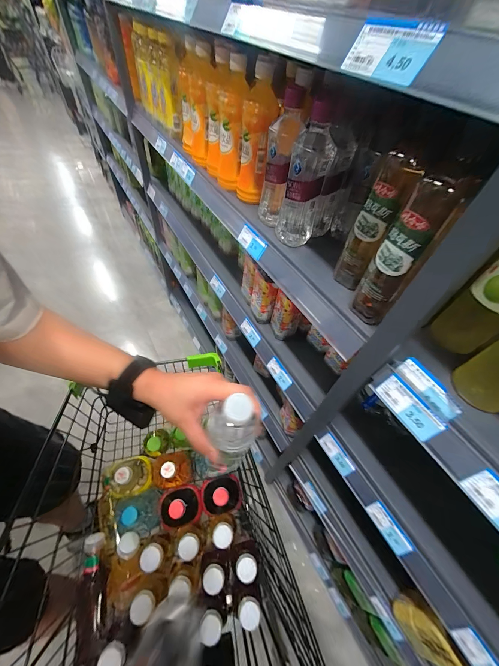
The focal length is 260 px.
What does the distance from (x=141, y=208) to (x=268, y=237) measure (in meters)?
1.376

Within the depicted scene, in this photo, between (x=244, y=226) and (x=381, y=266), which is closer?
(x=381, y=266)

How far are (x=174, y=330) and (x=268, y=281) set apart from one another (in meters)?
1.241

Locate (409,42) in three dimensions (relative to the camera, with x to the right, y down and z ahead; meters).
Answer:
(0.126, -0.229, 0.204)

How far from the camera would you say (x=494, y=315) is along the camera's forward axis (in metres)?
0.349

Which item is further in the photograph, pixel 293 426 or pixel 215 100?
pixel 293 426

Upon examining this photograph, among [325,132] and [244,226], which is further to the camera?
[244,226]

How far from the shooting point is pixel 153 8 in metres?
0.559

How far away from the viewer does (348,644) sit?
0.914 meters

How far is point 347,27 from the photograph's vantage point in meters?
0.260

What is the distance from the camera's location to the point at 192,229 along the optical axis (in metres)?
0.946

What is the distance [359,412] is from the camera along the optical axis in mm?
571

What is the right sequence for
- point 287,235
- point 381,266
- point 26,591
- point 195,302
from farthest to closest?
point 195,302
point 26,591
point 287,235
point 381,266

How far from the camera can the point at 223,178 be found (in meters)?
0.593

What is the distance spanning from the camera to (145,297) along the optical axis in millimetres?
1819

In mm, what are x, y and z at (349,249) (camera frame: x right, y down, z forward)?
(147, -123, 382)

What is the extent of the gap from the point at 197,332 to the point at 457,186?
54.10 inches

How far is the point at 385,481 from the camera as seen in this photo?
1.577 ft

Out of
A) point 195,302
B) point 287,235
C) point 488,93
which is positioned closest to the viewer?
point 488,93

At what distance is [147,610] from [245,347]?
0.693 meters

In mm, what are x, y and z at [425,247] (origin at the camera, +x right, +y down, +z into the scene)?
(183, -89, 269)

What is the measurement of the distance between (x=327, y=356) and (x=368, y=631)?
875 millimetres

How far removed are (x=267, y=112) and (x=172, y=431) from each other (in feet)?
2.235
